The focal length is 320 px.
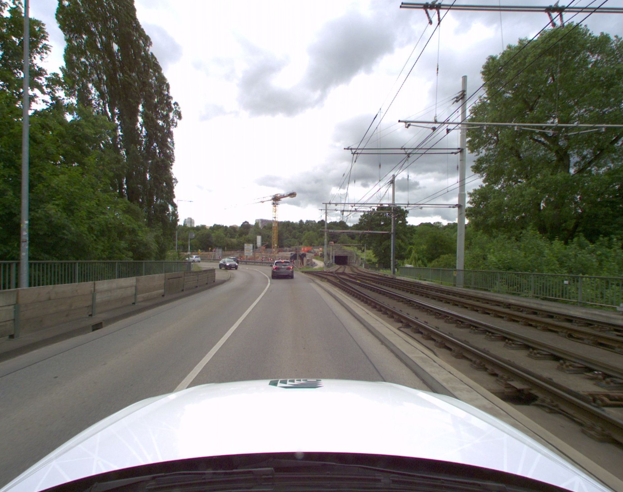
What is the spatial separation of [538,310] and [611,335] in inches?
108

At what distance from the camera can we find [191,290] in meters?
13.9

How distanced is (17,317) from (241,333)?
3.90 meters

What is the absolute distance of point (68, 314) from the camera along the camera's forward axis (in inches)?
251

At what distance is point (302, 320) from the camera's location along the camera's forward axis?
7946 millimetres

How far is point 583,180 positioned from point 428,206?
19.8 meters

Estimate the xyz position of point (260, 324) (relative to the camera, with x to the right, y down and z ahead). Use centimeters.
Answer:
(-123, 183, 742)

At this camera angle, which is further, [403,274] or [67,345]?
[403,274]

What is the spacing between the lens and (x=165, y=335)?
6.30 meters

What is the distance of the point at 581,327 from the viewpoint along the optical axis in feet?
27.1

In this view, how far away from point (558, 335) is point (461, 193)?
14530 mm

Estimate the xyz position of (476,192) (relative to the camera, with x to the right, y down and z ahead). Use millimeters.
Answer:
(17973, -5722, 36858)

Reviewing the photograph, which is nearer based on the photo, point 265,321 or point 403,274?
point 265,321

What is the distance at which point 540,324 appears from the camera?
790cm

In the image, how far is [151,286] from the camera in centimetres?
1035

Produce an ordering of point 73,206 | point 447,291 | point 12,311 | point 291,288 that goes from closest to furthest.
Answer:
point 12,311
point 73,206
point 447,291
point 291,288

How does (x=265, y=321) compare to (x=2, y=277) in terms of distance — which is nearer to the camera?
(x=265, y=321)

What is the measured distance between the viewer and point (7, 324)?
4.91 m

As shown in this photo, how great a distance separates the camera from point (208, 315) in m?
8.60

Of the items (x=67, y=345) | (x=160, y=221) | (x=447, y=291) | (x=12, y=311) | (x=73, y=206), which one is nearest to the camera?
(x=12, y=311)

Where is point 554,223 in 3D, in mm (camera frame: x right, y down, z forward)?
(24521, -2217, 34463)

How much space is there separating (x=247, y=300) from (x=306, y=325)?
518 cm

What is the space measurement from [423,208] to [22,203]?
19.4 m
